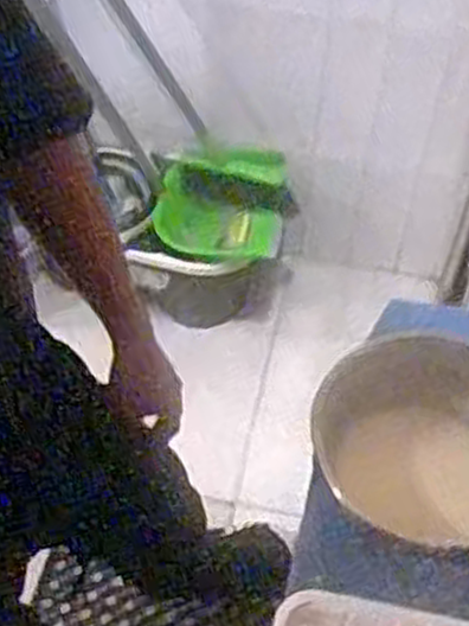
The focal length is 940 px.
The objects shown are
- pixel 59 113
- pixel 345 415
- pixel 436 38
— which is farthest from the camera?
pixel 436 38

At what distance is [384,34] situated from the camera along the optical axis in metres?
1.695

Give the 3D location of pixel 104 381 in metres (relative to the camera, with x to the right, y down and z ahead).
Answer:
(-0.132, 0.069, 0.953)

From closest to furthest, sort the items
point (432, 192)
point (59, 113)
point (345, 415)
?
point (59, 113) → point (345, 415) → point (432, 192)

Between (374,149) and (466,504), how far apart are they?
1140 millimetres

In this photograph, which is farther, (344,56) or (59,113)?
(344,56)

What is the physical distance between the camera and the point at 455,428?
84.0 centimetres

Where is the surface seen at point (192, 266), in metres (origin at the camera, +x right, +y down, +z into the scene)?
(-0.079, -0.087, 1.767)

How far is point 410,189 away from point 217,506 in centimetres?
74.7

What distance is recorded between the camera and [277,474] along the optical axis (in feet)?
6.666

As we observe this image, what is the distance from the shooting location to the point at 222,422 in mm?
2019

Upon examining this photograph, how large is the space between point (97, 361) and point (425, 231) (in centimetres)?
119.4

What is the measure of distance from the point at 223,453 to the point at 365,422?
4.031 ft

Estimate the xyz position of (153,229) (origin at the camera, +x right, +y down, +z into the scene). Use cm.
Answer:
(-15.3, -15.7, 178.5)

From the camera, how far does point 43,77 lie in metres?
0.677

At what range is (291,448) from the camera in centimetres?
202.7

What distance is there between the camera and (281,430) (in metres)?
2.020

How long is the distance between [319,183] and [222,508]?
688 millimetres

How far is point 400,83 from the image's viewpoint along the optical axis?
175.7cm

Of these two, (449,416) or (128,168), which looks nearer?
(449,416)

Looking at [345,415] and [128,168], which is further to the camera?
[128,168]

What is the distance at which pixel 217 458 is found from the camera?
2.035 meters

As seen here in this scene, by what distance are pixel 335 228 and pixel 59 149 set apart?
1302 mm
